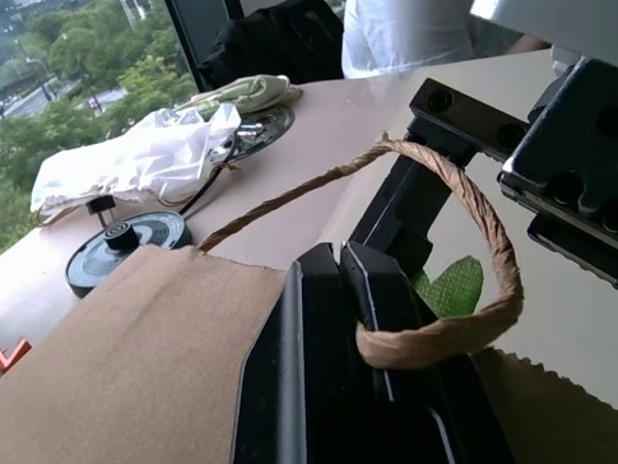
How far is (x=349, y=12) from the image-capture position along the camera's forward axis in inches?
32.95

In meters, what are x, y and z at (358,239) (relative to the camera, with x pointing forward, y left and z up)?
(0.129, -0.013, -0.002)

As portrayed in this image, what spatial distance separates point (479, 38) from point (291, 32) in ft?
1.194

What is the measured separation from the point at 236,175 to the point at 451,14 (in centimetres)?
46.5

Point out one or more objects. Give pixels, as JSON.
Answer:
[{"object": "twine handle", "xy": [450, 335]}]

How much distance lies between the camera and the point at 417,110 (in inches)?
4.77

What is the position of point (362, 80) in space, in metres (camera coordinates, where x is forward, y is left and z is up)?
(0.716, -0.076, 0.215)

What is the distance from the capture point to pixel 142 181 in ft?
1.722

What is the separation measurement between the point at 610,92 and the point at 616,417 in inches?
2.26

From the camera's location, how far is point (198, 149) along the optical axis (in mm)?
542

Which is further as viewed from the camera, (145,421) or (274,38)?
(274,38)

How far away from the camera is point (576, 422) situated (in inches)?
3.47

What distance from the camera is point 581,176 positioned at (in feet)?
0.291

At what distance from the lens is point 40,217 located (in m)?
0.582

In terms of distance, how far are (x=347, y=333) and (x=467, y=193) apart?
0.050 meters

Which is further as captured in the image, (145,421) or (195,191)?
(195,191)

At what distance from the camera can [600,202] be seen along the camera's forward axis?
3.43 inches
